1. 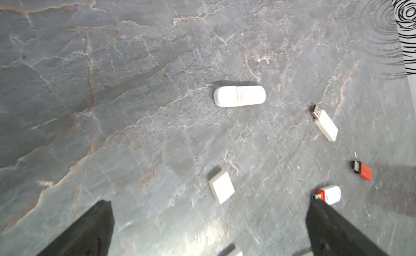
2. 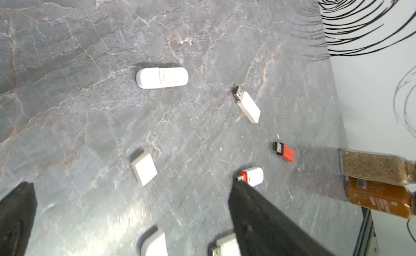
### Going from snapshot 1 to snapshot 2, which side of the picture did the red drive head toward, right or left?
left

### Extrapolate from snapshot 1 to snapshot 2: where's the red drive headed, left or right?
left

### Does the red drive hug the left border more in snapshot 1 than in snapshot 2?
no

